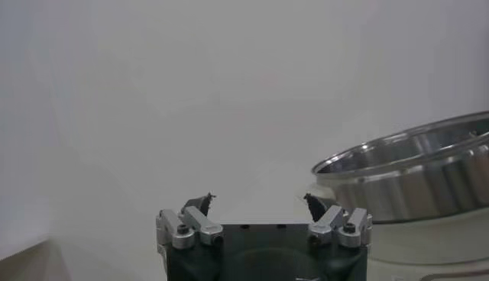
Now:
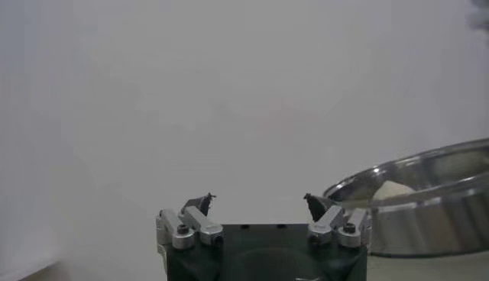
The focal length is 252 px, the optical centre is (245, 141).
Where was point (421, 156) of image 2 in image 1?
[407, 133]
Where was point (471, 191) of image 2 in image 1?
[451, 158]
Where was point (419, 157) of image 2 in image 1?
[405, 134]
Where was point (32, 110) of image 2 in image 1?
[15, 86]
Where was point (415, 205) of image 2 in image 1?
[398, 173]
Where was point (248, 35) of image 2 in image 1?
[239, 10]
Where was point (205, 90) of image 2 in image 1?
[195, 67]
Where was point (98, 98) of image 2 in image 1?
[85, 74]
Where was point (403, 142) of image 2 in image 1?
[391, 121]
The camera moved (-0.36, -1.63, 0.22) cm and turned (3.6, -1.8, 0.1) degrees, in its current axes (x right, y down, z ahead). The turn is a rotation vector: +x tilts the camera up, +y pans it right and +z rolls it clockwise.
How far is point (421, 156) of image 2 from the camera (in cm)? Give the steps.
Same point in image 1: (407, 133)
Lens distortion: small
Without the rotation = (407, 133) rotated by (-3.6, 1.8, -0.1) degrees = (418, 149)
Shift in y = 149 − 156 = -7 px, too small to triangulate
Depth ≈ 48.3 cm
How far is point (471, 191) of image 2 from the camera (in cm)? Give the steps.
Same point in image 1: (451, 158)
Lens distortion: small
Without the rotation = (451, 158) rotated by (-3.6, 1.8, -0.1) degrees = (466, 174)
Shift in y = 174 − 191 = -17 px
Pixels from centre = 174 − 141 = 33 px
Depth = (focal length × move down − pixels from centre × move ahead) / shift = (252 × (-1.63) − 33 × 0.22) / (-17) = (-410.76 − 7.26) / (-17) = -418.02 / (-17) = 24.6 cm
